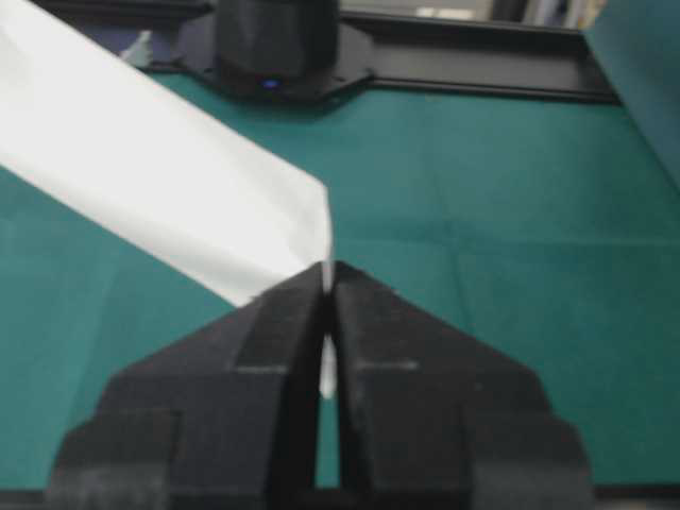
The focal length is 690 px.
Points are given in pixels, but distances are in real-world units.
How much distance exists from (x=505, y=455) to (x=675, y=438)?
0.273 metres

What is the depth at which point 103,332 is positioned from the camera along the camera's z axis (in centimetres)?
31.1

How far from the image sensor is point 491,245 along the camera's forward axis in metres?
0.390

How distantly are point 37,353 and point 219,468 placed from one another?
261 mm

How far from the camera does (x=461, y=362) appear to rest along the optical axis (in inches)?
3.52

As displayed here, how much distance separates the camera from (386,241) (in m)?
0.383

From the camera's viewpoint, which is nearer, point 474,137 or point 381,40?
point 474,137

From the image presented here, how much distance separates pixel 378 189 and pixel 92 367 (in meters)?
0.201

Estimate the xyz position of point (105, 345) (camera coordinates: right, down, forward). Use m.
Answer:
(-0.101, 0.036, 0.305)

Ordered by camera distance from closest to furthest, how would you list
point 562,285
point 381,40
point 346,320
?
point 346,320
point 562,285
point 381,40

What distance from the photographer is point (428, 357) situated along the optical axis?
0.090 meters

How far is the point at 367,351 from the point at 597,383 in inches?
10.31

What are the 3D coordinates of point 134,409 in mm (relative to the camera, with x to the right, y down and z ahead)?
(-22, 16, 77)

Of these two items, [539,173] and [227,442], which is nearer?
[227,442]

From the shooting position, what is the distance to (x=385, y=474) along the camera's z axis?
0.066 metres

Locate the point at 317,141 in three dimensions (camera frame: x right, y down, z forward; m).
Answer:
(-0.012, -0.081, 0.454)

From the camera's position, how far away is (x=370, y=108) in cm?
49.4

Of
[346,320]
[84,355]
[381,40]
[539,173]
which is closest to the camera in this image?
[346,320]

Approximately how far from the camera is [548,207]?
425mm

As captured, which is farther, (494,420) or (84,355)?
(84,355)

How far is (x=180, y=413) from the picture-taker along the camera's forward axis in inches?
2.95

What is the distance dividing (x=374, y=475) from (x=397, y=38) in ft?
1.870
